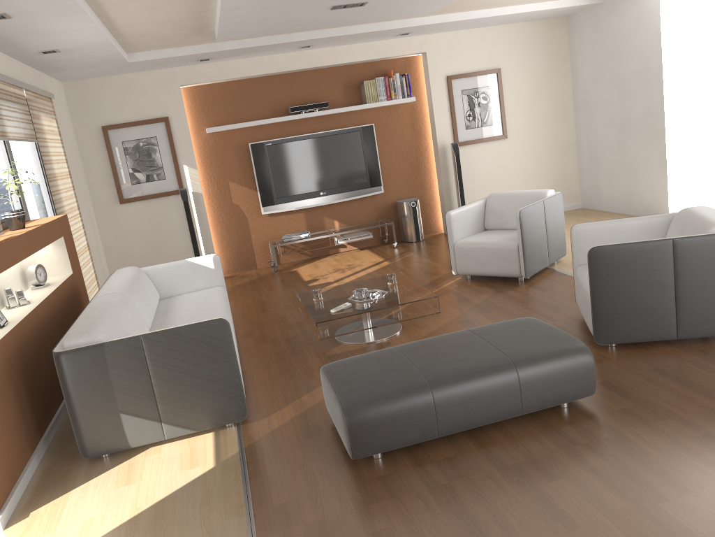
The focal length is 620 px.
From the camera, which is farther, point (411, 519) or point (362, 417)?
point (362, 417)

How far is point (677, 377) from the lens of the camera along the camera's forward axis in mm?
3275

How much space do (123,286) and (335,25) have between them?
10.6ft

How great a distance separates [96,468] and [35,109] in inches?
138

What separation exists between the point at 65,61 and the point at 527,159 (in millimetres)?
5592

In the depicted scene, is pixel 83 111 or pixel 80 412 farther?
pixel 83 111

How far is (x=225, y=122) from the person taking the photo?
7.49 m

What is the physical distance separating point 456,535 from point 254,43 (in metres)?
5.47

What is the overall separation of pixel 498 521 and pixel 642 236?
8.48 feet

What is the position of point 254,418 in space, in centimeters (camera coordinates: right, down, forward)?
(-60, 87, 359)

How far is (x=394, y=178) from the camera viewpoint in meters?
8.12

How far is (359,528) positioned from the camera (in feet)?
8.07

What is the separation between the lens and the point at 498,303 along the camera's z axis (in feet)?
16.3

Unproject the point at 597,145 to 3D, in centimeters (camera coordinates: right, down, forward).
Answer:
(307, -158, 794)

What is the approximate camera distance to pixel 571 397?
3.05m

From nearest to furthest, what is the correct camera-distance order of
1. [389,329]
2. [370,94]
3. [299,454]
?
1. [299,454]
2. [389,329]
3. [370,94]

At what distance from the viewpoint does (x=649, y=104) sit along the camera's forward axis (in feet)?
22.6

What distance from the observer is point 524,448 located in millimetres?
2839

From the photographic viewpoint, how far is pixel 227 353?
3375 mm

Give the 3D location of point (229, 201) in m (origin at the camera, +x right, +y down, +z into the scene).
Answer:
(-1.59, -0.83, 7.67)

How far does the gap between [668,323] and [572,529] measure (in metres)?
1.82

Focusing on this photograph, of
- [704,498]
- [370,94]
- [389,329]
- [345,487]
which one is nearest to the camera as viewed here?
[704,498]
